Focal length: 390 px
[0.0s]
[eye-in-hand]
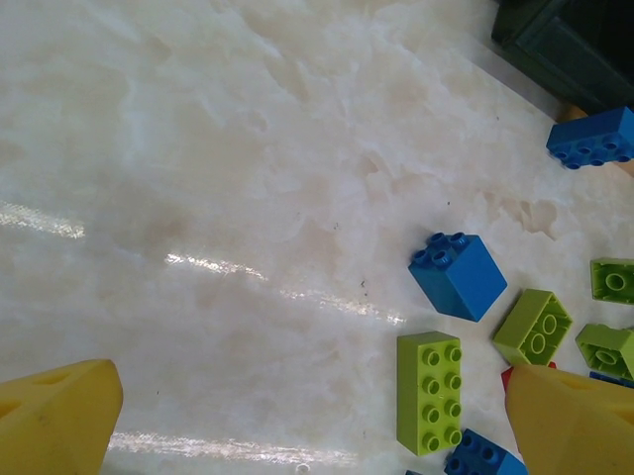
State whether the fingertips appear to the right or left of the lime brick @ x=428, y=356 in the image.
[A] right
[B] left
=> B
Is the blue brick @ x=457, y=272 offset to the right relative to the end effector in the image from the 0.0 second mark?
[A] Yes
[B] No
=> A
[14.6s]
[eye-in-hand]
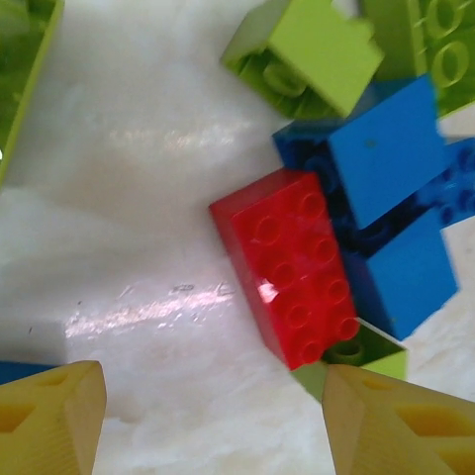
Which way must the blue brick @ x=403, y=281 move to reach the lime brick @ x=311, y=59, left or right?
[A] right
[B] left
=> B
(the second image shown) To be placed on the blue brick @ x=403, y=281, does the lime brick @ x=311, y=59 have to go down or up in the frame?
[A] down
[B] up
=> A
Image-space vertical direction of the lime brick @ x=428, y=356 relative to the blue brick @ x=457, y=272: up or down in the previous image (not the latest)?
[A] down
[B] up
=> A
